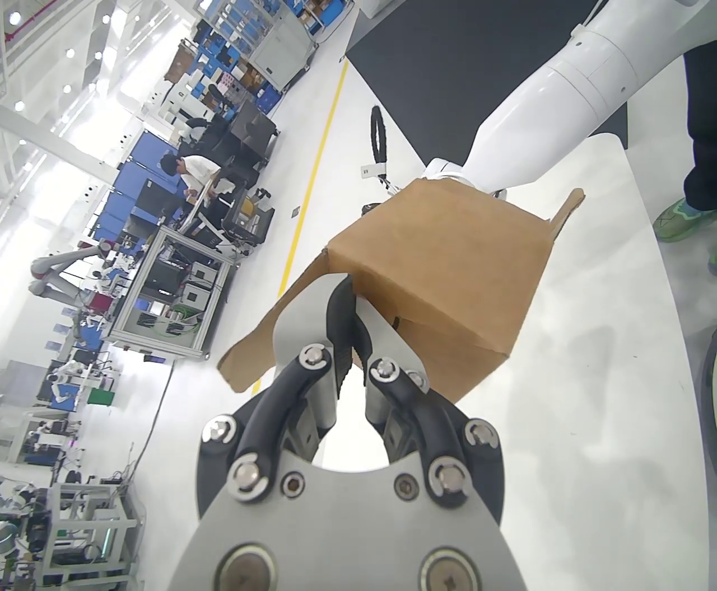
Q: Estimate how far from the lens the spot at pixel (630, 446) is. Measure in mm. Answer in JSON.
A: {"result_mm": 293}
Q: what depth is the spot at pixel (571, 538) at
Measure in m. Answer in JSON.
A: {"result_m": 0.297}
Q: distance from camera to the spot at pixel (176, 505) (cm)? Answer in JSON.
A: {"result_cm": 220.7}
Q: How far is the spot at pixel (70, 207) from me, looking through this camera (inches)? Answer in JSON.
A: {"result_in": 218.7}
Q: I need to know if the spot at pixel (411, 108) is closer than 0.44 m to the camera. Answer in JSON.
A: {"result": false}
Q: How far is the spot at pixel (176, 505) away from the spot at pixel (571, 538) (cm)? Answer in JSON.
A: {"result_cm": 303.0}
